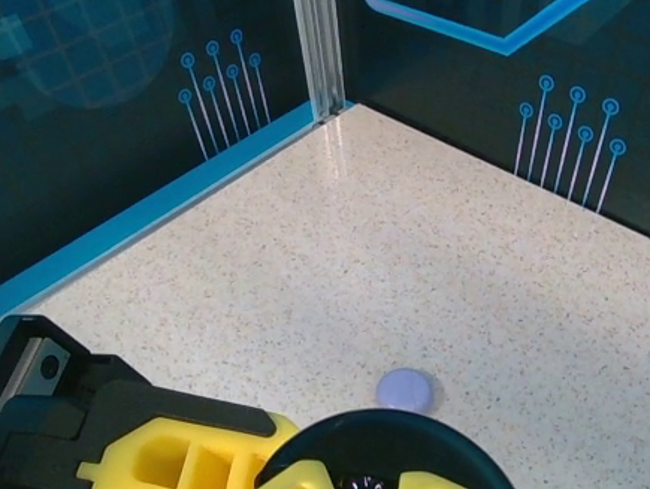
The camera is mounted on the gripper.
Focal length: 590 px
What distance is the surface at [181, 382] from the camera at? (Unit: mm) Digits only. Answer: 550
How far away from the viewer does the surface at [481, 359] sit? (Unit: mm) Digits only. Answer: 526
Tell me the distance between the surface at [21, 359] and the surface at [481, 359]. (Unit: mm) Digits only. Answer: 446
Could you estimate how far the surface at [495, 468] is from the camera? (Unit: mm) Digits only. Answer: 93
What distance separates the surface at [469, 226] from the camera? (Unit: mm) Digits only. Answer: 653
